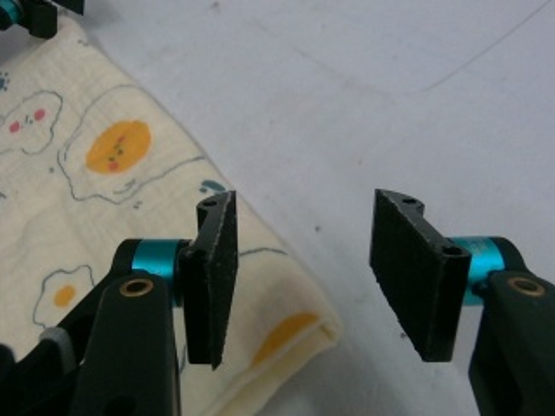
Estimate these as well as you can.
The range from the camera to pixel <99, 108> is 21 centimetres.
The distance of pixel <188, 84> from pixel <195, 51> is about 3 centimetres.
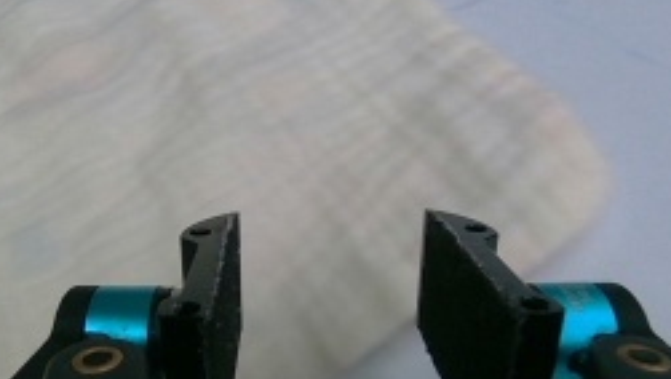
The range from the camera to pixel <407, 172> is 16 centimetres.
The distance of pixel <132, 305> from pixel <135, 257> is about 8 centimetres.
